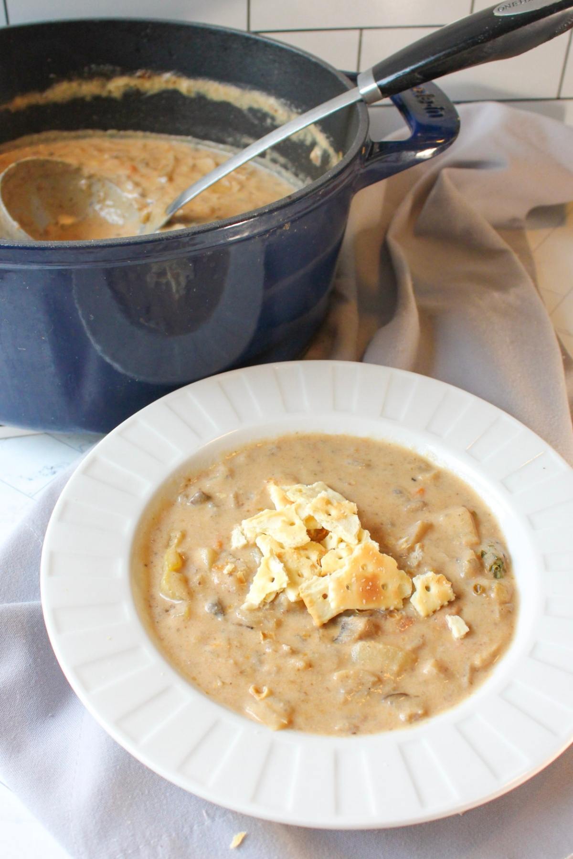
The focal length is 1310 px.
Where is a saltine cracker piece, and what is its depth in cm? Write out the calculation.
Pixel: (356, 586)
Opposite edges: (303, 601), (404, 572)
Apparent span = sqrt((404 - 303)^2 + (601 - 572)^2) = 105 px
Actual span: about 4.3 cm
Depth = focal length * actual span / apparent span = 1310 * 4.3 / 105 = 53.6 cm
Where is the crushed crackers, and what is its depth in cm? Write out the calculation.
Pixel: (323, 560)
Opposite edges: (251, 517), (402, 601)
Apparent span = sqrt((402 - 251)^2 + (601 - 517)^2) = 173 px
Actual span: about 7.2 cm
Depth = focal length * actual span / apparent span = 1310 * 7.2 / 173 = 54.5 cm
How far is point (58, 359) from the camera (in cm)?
59.5
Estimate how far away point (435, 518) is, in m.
0.579
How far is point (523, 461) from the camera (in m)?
0.600
